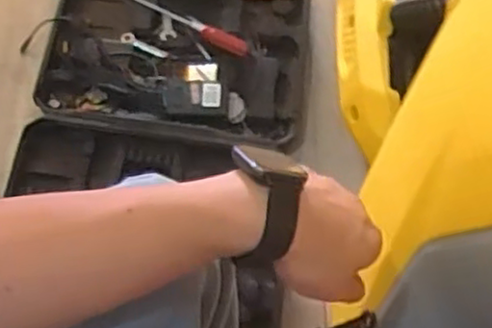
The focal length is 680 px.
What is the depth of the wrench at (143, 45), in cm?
114.8
